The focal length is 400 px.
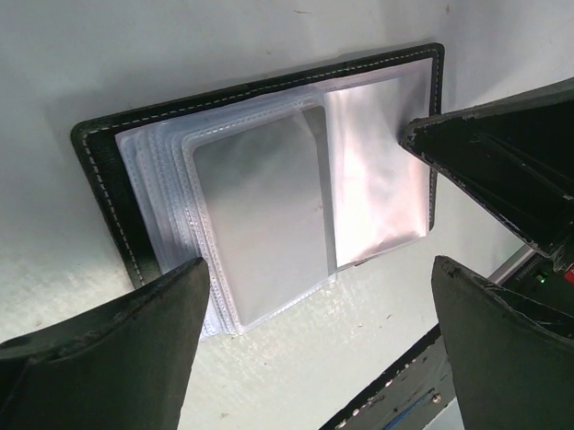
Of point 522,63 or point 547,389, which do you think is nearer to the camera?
point 547,389

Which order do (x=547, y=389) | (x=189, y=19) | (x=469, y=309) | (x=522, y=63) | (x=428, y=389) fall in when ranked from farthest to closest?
(x=428, y=389) > (x=522, y=63) > (x=189, y=19) > (x=469, y=309) > (x=547, y=389)

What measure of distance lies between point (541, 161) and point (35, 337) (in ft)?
0.545

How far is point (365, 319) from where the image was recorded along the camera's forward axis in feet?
0.813

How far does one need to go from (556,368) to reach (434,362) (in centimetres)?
28.6

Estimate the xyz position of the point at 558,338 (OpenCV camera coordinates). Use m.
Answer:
(0.051, 0.023, 0.069)

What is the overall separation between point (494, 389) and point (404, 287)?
16.8 cm

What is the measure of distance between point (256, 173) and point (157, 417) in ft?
0.283

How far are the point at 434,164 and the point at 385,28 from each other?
0.204 feet

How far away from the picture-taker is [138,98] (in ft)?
0.426

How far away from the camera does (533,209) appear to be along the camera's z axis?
0.492 ft

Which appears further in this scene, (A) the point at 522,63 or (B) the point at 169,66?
(A) the point at 522,63

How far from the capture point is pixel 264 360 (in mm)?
217

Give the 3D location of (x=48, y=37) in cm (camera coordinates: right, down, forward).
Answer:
(-6.4, -4.8, 11.2)

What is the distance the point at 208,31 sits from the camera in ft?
0.429

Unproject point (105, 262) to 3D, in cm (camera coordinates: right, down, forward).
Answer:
(-6.5, 1.7, 14.8)

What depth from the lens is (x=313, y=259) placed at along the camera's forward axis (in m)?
0.188

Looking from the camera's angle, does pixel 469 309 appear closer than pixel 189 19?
Yes

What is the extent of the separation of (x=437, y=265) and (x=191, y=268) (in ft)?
0.282

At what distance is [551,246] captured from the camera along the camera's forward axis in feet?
0.470

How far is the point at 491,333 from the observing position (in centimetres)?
9.2

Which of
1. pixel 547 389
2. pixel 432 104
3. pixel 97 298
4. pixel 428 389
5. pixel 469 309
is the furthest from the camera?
pixel 428 389

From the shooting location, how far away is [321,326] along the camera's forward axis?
229 mm
